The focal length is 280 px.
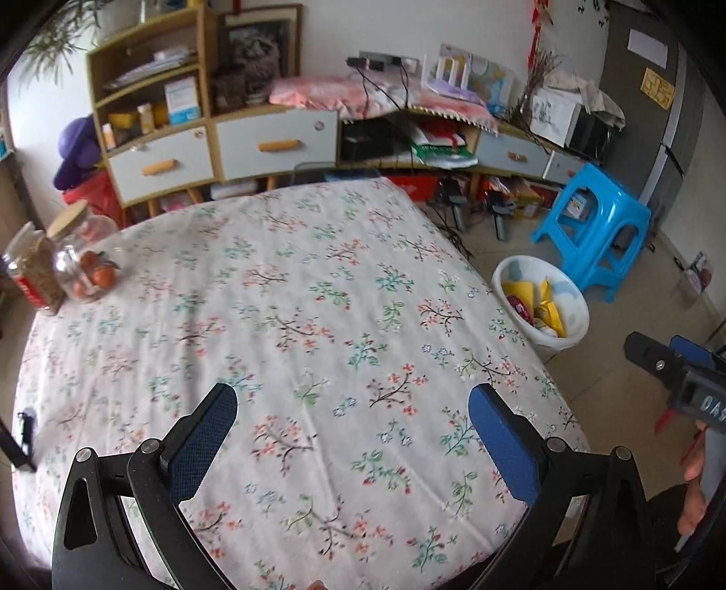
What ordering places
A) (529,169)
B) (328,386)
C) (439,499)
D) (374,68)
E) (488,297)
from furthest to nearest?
1. (529,169)
2. (374,68)
3. (488,297)
4. (328,386)
5. (439,499)

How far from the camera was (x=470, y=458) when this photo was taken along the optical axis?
0.20m

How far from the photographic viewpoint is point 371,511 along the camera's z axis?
0.17 m

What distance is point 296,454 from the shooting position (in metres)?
0.20

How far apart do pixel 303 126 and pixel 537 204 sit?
3.579ft

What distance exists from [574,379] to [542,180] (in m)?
1.05

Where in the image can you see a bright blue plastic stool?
[595,226]

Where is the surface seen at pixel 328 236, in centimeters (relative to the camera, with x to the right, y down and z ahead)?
(-3.7, -9.4, 37.5)

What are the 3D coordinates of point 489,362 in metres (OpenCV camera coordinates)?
(0.140, 0.061, 0.263)

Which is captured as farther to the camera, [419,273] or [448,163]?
[448,163]

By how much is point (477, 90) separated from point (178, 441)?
1393 mm

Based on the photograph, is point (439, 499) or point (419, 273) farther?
point (419, 273)

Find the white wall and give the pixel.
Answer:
[344, 32]

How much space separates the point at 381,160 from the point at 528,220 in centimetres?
78.6

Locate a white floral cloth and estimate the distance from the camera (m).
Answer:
(317, 317), 0.288 m

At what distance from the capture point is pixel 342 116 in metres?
0.68

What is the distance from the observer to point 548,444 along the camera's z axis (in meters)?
0.06

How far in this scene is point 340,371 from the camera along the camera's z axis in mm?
251

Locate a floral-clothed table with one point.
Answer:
[290, 327]

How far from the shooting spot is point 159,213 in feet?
2.58

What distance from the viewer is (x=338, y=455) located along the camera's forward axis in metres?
0.20
